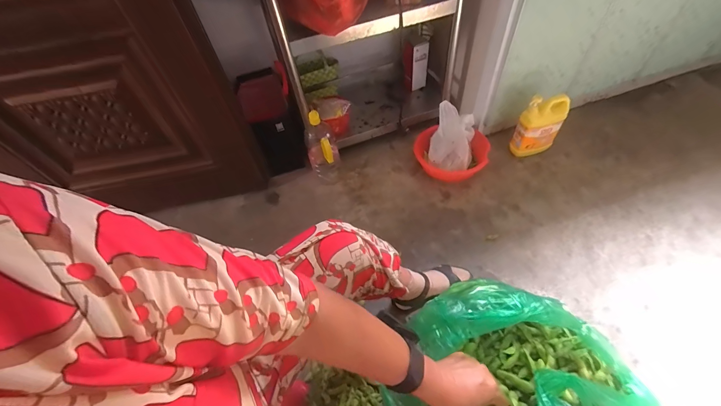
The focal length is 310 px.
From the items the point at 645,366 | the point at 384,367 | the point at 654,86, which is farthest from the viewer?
the point at 654,86

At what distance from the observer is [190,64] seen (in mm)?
848

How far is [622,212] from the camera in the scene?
3.255ft

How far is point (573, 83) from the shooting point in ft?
3.849

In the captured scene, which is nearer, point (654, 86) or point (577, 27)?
point (577, 27)

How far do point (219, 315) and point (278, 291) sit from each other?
59 mm

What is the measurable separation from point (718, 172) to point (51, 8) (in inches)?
75.82

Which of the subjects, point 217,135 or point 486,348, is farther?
point 217,135

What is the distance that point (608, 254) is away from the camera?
2.969 ft

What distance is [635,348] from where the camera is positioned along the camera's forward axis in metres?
0.760

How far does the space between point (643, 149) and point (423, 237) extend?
36.75 inches

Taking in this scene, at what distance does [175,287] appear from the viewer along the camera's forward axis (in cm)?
19.0

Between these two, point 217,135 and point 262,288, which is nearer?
point 262,288

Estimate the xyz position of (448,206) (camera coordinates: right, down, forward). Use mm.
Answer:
(305, 11, 1062)

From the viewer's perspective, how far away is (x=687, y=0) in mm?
1065

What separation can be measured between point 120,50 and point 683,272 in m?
1.548

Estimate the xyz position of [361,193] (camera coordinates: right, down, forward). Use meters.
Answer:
(0.005, -0.036, 1.127)

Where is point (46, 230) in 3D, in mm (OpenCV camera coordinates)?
(-146, 13, 143)

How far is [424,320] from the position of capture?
51.1 cm

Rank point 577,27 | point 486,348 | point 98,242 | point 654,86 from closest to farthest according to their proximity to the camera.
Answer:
1. point 98,242
2. point 486,348
3. point 577,27
4. point 654,86

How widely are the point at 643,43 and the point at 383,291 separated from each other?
1379 mm

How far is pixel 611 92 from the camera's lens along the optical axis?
1.325 m

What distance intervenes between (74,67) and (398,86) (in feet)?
3.359
